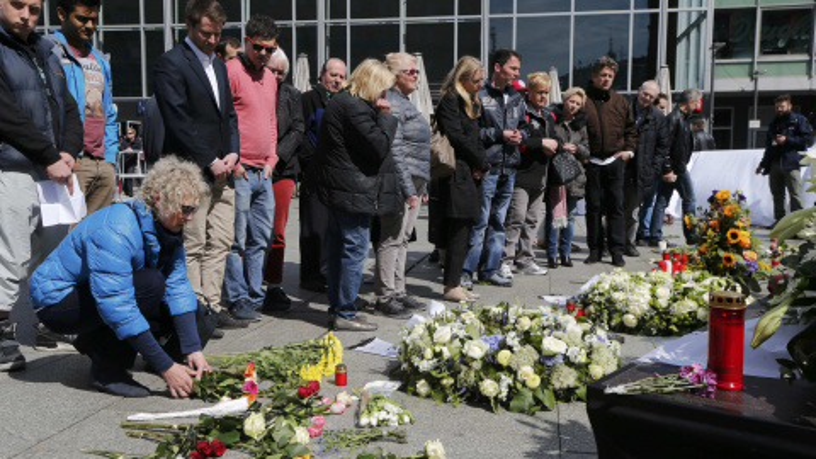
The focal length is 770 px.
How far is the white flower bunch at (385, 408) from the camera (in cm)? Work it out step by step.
Edge pixels: (357, 417), (413, 417)
True size ≈ 25.3 cm
Apparent size = 413 - 357 = 56 px
Depth = focal length * true size / apparent size = 770 * 25.3 / 56 = 347.9 cm
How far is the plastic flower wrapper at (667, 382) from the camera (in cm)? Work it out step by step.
Edge pixels: (605, 388), (716, 390)
True size ≈ 36.1 cm
Apparent size = sqrt((716 - 605)^2 + (390 - 388)^2) = 111 px
Depth = focal length * true size / apparent size = 770 * 36.1 / 111 = 250.4 cm
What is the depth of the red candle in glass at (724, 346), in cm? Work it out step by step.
Edge pixels: (728, 291), (724, 390)
True size ≈ 32.4 cm
Apparent size = sqrt((728 - 724)^2 + (390 - 291)^2) = 99 px
Depth = focal length * true size / apparent size = 770 * 32.4 / 99 = 252.0 cm
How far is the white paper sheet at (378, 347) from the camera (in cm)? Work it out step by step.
Edge pixels: (354, 347), (396, 356)
True size ≈ 26.8 cm
Apparent size = sqrt((396 - 354)^2 + (356 - 347)^2) = 43 px
Depth = focal length * true size / apparent size = 770 * 26.8 / 43 = 479.9 cm
